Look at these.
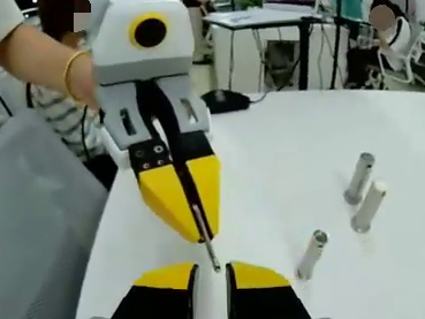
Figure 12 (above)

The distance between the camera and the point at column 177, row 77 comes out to 187 mm.
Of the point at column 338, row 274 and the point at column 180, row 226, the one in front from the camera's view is the point at column 180, row 226.
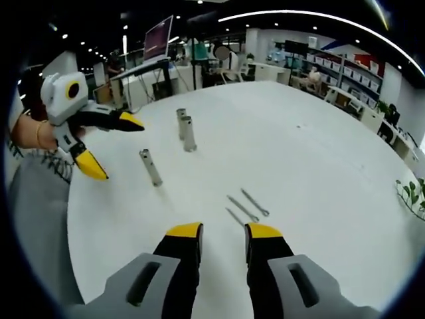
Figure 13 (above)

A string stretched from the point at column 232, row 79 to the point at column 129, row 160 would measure 2292 mm.
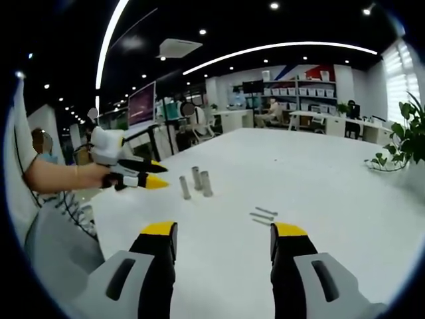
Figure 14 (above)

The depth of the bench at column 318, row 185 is 319 mm.
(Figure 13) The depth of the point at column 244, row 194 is 193 mm.
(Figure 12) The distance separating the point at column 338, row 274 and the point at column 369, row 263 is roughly 40 mm.
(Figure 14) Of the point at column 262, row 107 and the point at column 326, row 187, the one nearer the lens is the point at column 326, row 187.
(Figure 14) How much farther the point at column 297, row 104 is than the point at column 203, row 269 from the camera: 4069 mm.
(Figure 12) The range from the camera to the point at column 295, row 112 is 467 mm.
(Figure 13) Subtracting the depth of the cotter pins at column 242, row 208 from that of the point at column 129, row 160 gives 70 mm.
